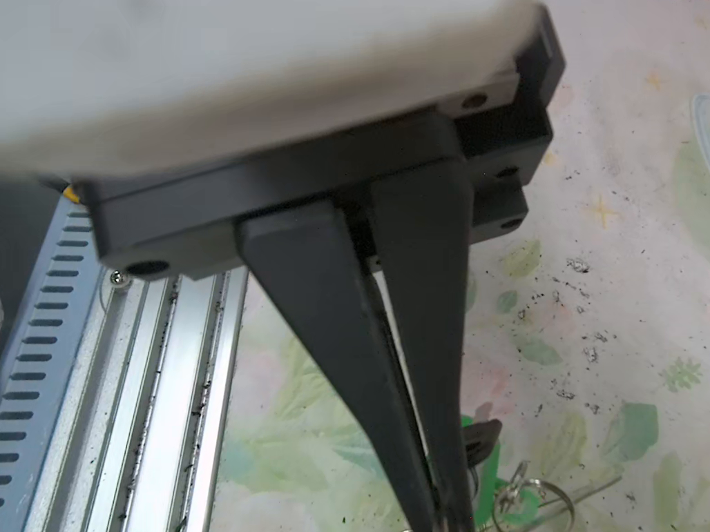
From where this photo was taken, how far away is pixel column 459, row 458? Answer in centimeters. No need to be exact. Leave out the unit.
10
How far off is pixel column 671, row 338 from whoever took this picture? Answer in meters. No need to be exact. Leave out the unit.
0.30
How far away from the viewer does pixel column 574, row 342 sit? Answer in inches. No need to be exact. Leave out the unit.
12
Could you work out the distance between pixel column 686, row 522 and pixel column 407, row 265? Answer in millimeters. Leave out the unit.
283
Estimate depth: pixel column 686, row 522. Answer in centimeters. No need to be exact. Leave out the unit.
24
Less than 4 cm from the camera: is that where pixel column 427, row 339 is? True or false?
False
